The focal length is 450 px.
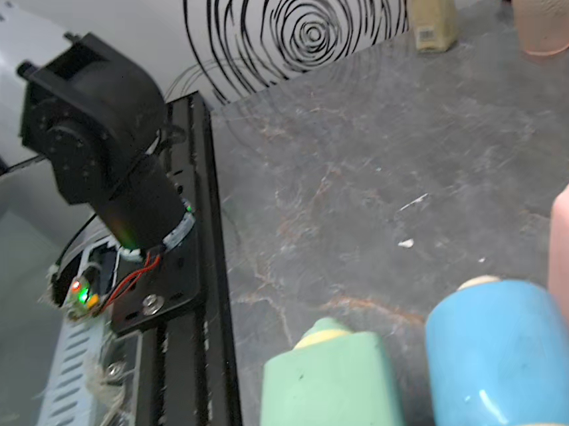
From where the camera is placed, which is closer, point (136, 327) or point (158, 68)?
point (136, 327)

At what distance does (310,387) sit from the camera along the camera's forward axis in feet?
0.543

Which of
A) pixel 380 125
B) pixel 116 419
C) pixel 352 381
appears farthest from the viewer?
pixel 380 125

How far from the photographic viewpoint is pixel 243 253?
1.230 ft

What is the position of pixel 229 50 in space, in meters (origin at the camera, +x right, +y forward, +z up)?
(-0.069, 0.663, 0.211)

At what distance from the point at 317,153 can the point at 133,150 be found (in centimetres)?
17.7

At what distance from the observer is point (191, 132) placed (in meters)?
0.591

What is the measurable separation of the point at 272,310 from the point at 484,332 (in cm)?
18.7

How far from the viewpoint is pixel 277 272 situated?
13.53 inches

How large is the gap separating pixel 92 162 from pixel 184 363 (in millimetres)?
141

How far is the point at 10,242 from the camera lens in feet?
1.729

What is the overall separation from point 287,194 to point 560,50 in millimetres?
313

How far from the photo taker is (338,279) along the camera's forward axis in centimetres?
31.3

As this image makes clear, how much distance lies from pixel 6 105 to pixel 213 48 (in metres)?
0.370

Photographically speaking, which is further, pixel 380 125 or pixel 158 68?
pixel 158 68

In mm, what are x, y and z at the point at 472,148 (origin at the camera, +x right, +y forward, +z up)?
(164, 368, 52)

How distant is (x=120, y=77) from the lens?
1.121 ft

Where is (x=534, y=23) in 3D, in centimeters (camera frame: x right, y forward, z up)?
(25.1, 42.3, 17.7)

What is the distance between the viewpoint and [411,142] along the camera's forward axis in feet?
1.329

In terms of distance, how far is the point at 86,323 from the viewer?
0.376 meters

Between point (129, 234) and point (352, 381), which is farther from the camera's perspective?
point (129, 234)

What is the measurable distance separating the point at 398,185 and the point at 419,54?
0.243 metres

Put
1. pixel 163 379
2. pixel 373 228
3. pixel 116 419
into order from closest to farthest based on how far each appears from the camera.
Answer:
pixel 116 419, pixel 163 379, pixel 373 228
